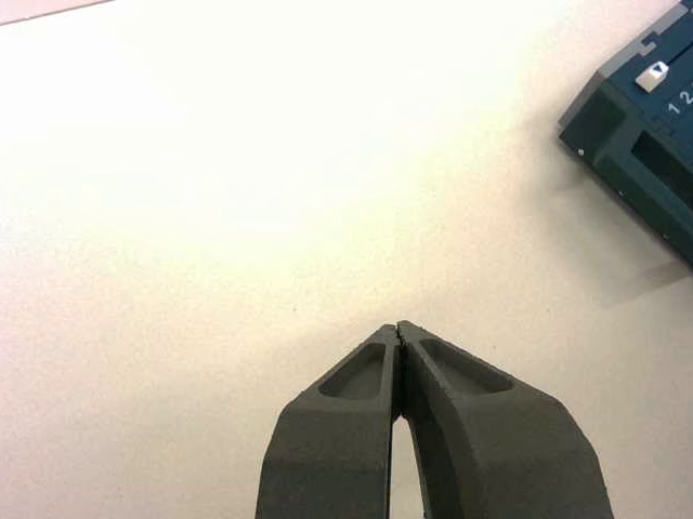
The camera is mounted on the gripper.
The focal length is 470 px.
**Under 200 mm from the camera, point <308, 39>? (Y/N)**
N

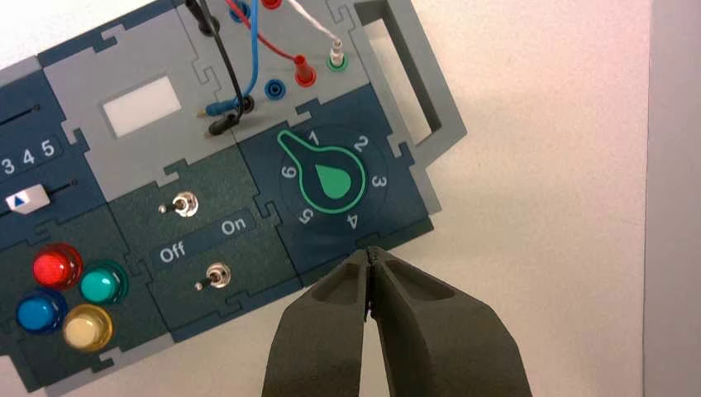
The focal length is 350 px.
**Under 500 mm from the camera, point <435, 93>? (Y/N)**
Y

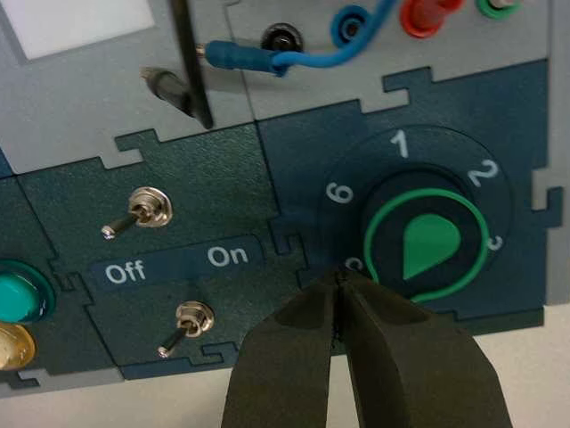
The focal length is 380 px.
**Under 60 mm from the camera, the green teardrop-shaped knob at <428, 248>? (Y/N)**
N

